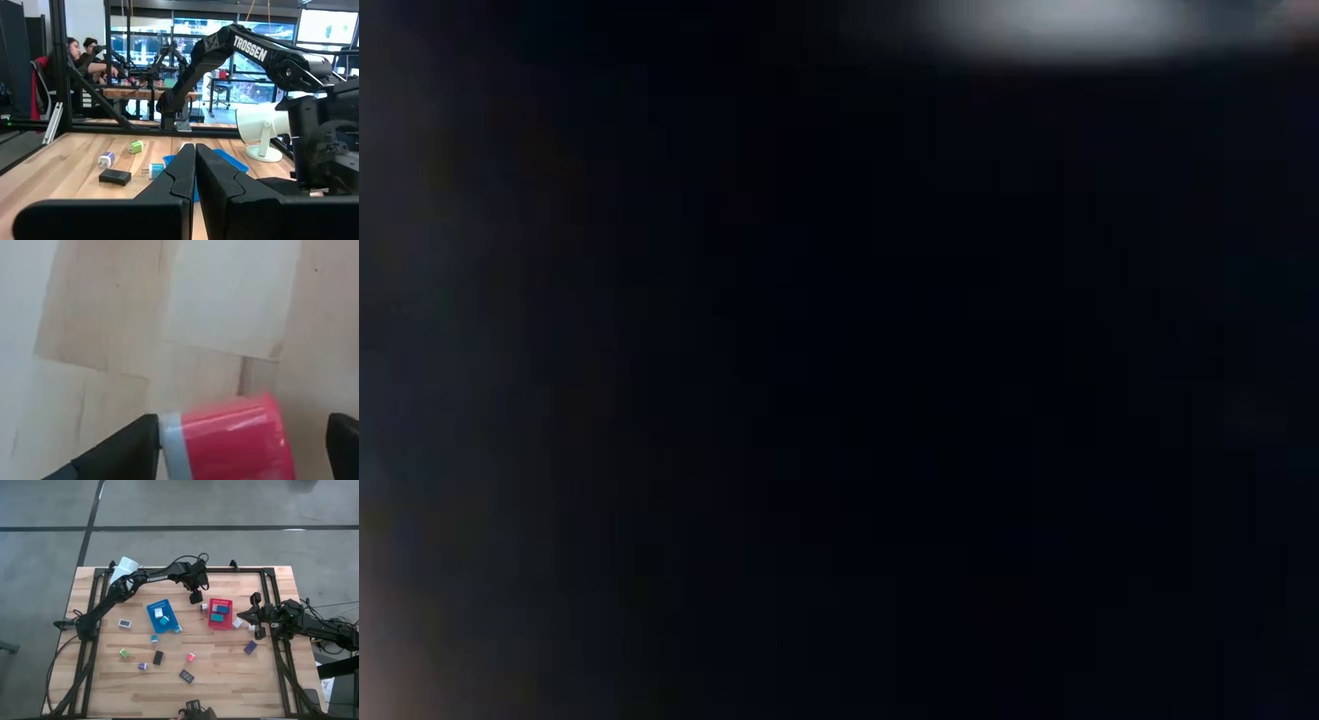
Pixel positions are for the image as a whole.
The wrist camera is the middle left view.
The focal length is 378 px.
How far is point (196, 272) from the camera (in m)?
0.133
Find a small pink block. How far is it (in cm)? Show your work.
Pixel: (229, 453)
Edges: (167, 468), (286, 440)
Size in pixels = sqrt((286 - 167)^2 + (468 - 440)^2) = 122 px
Physical size ≈ 3.3 cm
Distance = focal length * physical size / size in pixels = 378 * 3.3 / 122 = 10.2 cm
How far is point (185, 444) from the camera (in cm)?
10.1
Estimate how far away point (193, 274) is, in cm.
13.3
